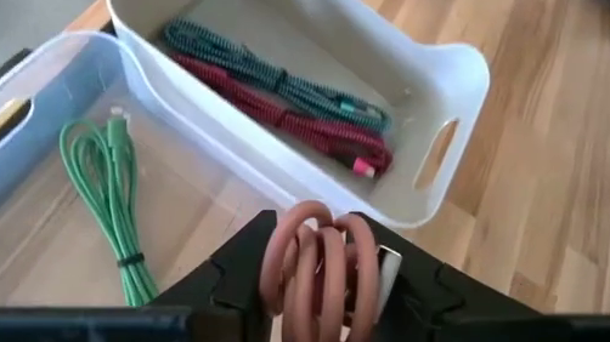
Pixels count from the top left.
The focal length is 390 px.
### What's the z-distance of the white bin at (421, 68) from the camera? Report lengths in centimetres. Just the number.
27.4

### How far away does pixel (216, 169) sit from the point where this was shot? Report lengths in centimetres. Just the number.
24.9

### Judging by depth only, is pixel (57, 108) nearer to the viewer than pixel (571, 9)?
Yep

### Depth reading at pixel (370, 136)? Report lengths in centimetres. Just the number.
27.4

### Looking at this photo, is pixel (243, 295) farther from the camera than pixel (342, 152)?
Nope

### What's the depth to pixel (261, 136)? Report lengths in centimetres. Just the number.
17.9

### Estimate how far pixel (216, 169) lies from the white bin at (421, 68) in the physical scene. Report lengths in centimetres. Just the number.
15.4

